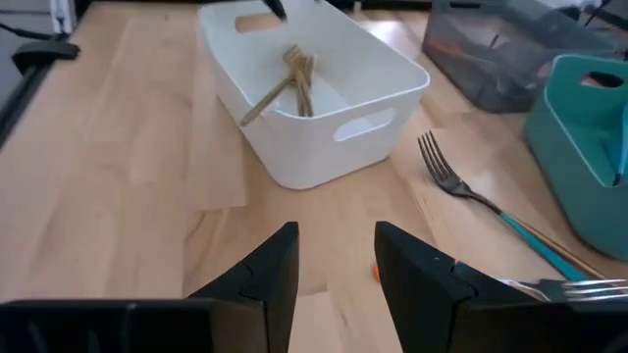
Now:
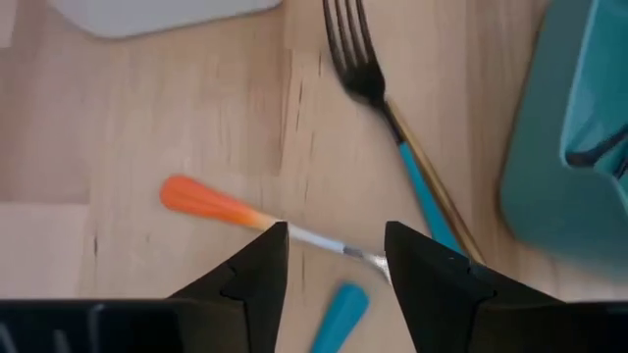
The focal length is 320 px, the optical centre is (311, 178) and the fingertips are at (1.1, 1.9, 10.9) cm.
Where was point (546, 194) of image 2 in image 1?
[610, 209]
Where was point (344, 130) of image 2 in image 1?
[461, 214]
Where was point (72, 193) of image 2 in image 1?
[315, 286]
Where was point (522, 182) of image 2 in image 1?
[588, 213]
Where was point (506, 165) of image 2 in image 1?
[567, 212]
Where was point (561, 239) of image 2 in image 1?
out of view
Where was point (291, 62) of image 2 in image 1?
[409, 183]
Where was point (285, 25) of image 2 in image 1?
[395, 166]
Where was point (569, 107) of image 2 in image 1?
[582, 157]
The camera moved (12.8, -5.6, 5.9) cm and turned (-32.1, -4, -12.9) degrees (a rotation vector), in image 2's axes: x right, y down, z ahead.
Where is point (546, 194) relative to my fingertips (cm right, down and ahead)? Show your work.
In image 1: (610, 209)
Lens distortion: small
Without the rotation = (610, 209) rotated by (32.1, 4, 12.9) degrees = (676, 98)
Disparity in x = 676 − 546 = 130 px
Pixels from centre = 676 − 311 = 365 px
Depth = (focal length × move right − pixels from centre × move ahead) / disparity = (320 × 12.8 − 365 × 5.9) / 130 = (4096 − 2153.5) / 130 = 1942.5 / 130 = 14.9 cm
Right of the camera ≈ 11.1 cm
Down from the camera ≈ 0.8 cm
Offset = (right, down, depth) − fingertips = (11.1, 0.8, 14.9) − (1.1, 1.9, 10.9) = (10.0, -1.1, 4.0) cm
Would closing now pinch that exact spot? no
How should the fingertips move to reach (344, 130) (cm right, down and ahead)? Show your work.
In image 1: (461, 214)
Lens distortion: small
Without the rotation = (461, 214) rotated by (32.1, 4, 12.9) degrees = (510, 65)
Disparity in x = 510 − 344 = 166 px
Pixels from centre = 510 − 311 = 199 px
Depth = (focal length × move right − pixels from centre × move ahead) / disparity = (320 × 12.8 − 199 × 5.9) / 166 = (4096 − 1174.1) / 166 = 2921.9 / 166 = 17.6 cm
Right of the camera = (x − centre x) × depth / focal length = (344 − 311) × 17.6 / 320 = 1.8 cm
Down from the camera = (y − centre y) × depth / focal length = (130 − 178) × 17.6 / 320 = -2.6 cm
Offset = (right, down, depth) − fingertips = (1.8, -2.6, 17.6) − (1.1, 1.9, 10.9) = (0.7, -4.5, 6.7) cm
Would closing now pinch that exact spot? no
